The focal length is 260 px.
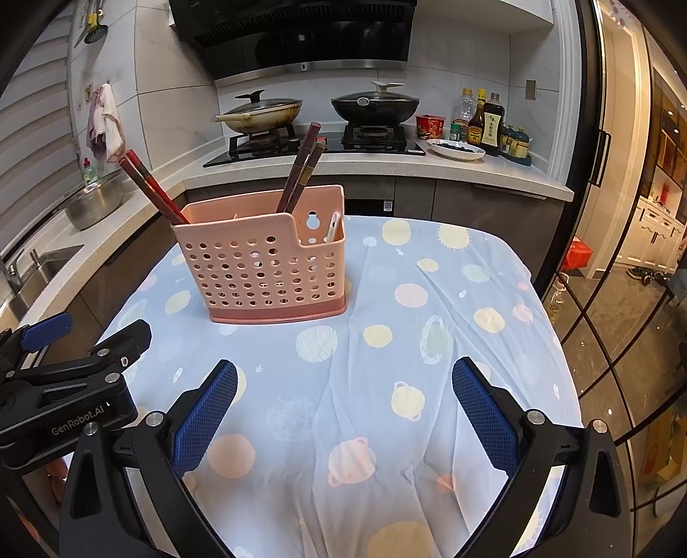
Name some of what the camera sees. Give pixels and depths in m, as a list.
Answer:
- pink perforated utensil holder (265, 271): 0.271 m

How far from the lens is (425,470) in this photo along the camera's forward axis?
186 millimetres

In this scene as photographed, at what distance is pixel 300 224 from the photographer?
0.306 m

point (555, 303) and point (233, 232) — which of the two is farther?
point (555, 303)

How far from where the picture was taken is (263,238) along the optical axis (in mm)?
245

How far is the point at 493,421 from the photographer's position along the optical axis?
0.074m

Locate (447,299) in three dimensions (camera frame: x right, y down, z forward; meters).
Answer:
(0.141, 0.015, 0.347)

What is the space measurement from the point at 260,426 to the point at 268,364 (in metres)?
0.073

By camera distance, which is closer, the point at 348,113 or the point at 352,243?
the point at 352,243

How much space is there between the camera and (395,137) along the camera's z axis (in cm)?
84.7

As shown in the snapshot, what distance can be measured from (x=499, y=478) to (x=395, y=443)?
11.2cm

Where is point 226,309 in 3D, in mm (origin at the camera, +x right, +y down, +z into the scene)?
(-148, 26, 309)

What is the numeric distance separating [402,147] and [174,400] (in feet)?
2.921

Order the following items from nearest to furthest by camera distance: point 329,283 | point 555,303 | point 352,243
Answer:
point 329,283
point 352,243
point 555,303

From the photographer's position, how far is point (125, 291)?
0.516m

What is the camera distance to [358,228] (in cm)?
46.1

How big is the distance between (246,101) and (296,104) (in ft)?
1.412

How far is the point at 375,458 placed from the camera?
0.198 metres
